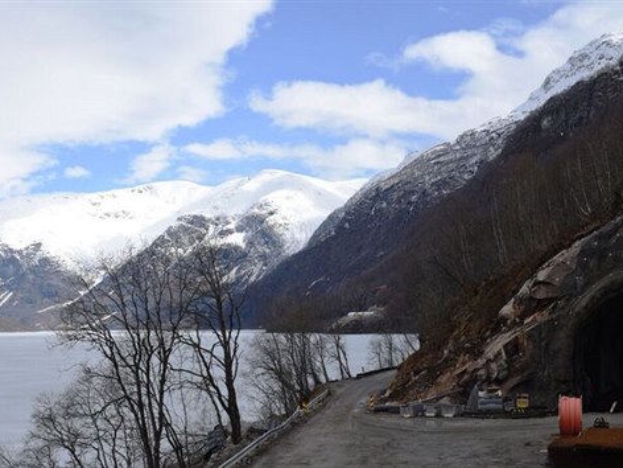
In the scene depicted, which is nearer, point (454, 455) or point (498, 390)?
point (454, 455)

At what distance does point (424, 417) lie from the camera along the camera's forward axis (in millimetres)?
32679

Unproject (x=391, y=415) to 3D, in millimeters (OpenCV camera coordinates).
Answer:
(3743, 8503, 34665)

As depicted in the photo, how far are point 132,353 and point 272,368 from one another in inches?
1115

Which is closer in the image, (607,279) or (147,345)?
(607,279)

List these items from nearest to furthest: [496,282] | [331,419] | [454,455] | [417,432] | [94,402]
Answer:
[454,455]
[417,432]
[331,419]
[496,282]
[94,402]

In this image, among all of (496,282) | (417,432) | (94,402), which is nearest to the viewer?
(417,432)

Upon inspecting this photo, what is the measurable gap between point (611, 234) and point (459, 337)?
37.2 feet

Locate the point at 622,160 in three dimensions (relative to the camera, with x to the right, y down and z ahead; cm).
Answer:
(2474, -583, 5824)

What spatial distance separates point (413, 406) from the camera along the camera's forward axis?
33.1 metres

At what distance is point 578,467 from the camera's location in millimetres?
17292

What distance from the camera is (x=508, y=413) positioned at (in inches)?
1206

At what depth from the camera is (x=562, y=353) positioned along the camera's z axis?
31091 mm

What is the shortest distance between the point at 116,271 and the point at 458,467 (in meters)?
22.5

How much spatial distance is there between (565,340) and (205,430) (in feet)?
131

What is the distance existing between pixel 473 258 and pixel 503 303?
36418 millimetres

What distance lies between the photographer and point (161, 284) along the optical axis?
128 ft

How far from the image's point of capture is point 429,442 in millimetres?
24791

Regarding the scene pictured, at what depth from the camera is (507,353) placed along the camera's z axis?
1298 inches

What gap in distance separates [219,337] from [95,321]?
300 inches

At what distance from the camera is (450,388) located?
3515 centimetres

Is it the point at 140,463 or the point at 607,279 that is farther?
the point at 140,463

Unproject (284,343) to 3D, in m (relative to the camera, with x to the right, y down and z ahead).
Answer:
(-2.69, 10.88, 74.34)
